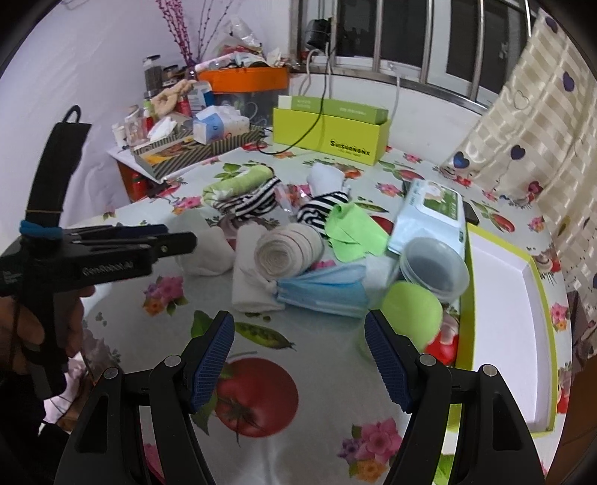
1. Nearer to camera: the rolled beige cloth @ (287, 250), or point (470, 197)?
The rolled beige cloth @ (287, 250)
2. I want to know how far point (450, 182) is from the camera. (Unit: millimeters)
478 millimeters
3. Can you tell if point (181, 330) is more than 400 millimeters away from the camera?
No
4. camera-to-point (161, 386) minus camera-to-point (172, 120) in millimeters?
-552 millimeters
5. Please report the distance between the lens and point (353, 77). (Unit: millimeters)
537 millimeters
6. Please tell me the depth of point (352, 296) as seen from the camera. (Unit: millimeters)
197 millimeters
